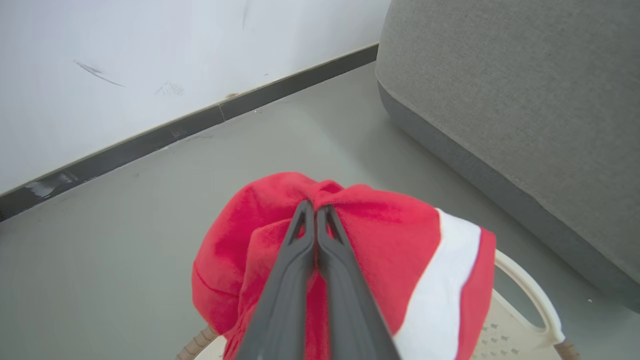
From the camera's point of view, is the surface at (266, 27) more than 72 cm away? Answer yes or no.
no
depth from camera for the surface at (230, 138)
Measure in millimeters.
Its depth is about 549 mm.
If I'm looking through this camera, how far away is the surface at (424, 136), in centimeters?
Maybe 44.6 cm.
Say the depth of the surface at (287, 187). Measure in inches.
I'd estimate 4.8 in.
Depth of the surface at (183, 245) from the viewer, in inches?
Roughly 16.3 in.
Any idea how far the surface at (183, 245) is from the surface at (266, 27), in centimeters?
It comes to 45.6 cm.
